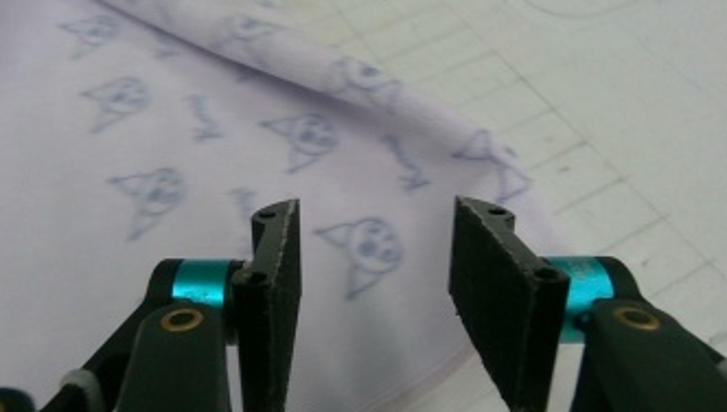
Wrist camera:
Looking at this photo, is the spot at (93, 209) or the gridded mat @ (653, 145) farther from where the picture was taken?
gridded mat @ (653, 145)
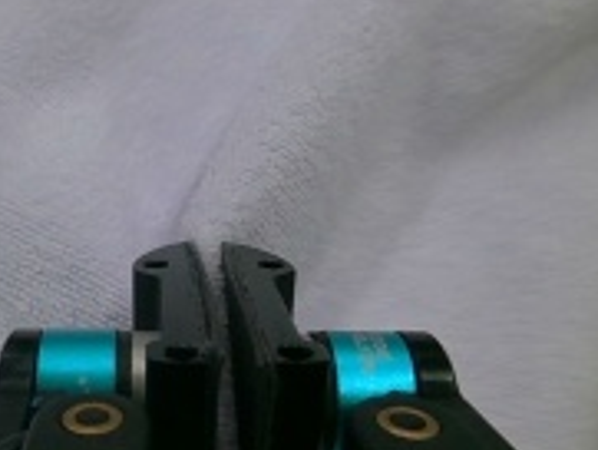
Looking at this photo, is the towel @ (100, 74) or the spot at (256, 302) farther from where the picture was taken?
towel @ (100, 74)
